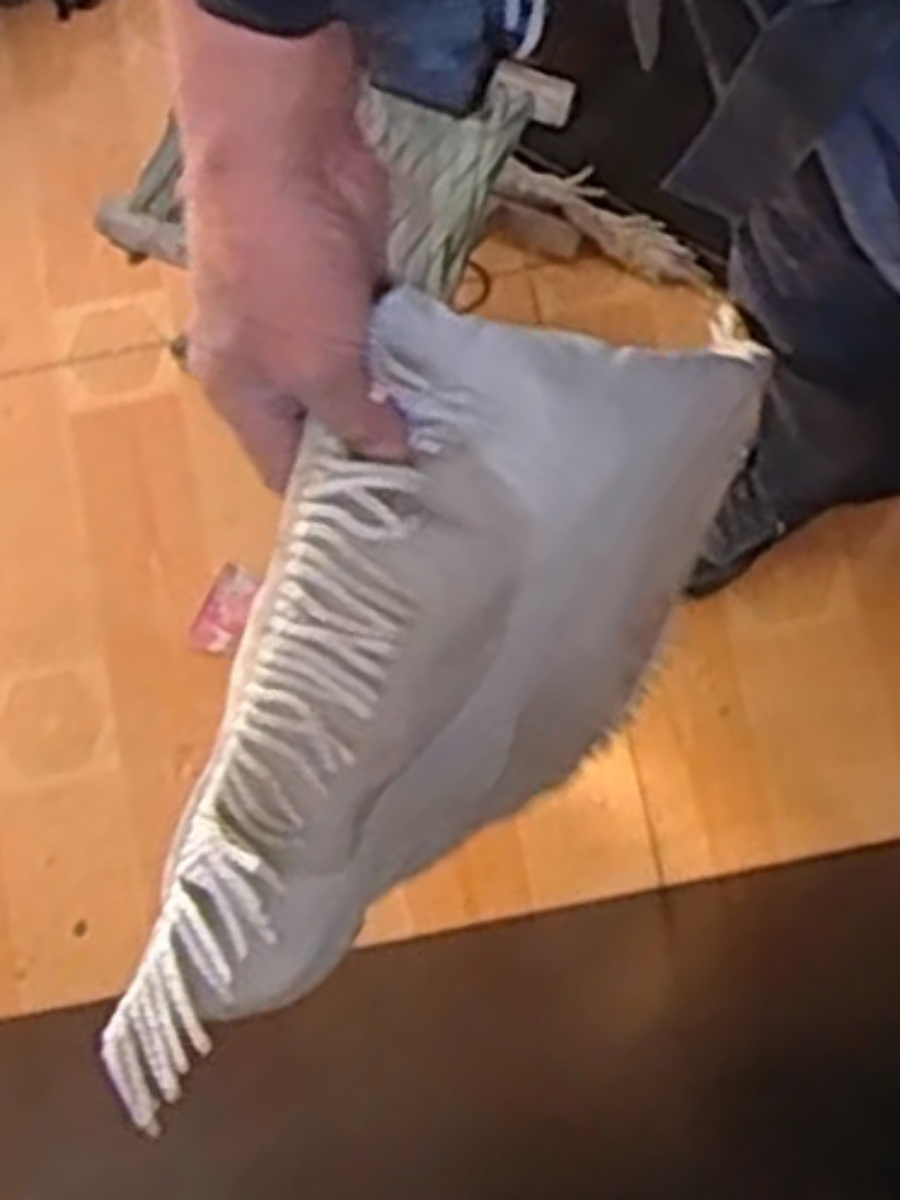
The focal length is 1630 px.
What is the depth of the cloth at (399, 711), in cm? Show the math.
Edge pixels: (513, 323), (147, 1135)
Physical size ≈ 34.6 cm
Size in the image = √((513 − 147)² + (1135 − 323)²) = 891 px
Distance = focal length × physical size / size in the image = 1630 × 34.6 / 891 = 63.3 cm
